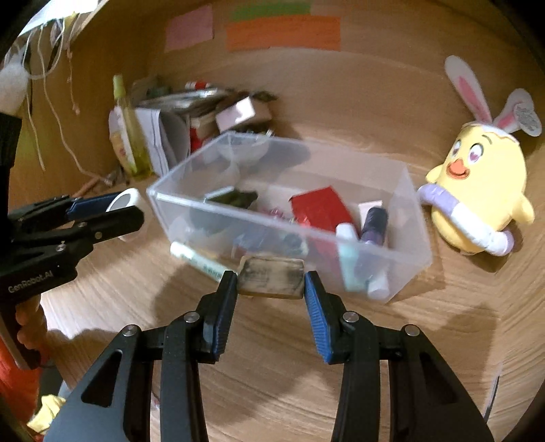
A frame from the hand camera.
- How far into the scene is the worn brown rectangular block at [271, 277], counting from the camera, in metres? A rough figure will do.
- Approximately 0.12 m.
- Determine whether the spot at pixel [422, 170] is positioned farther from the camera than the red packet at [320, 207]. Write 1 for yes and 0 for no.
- 1
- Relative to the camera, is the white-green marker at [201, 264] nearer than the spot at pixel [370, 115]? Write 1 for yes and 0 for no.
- 1
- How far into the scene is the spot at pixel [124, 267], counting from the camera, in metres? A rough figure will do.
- It's 0.21 m away.
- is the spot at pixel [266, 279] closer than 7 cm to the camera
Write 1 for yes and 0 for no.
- 0
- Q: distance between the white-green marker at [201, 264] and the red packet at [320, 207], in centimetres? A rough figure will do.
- Around 14 cm, point to point.
